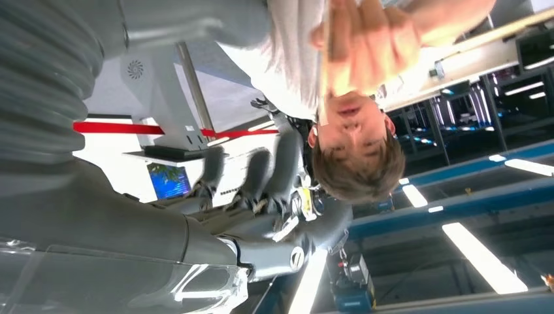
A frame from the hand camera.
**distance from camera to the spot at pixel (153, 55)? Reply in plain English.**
Maybe 1.4 m.

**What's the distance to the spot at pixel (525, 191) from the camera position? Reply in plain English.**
I'd estimate 3.1 m.

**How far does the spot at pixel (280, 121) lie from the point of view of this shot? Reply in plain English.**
About 1.9 m from the camera.

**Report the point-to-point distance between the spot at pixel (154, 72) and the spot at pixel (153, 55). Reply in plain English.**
They're about 0.1 m apart.

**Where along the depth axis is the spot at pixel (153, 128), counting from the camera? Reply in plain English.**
I'd say 1.4 m.

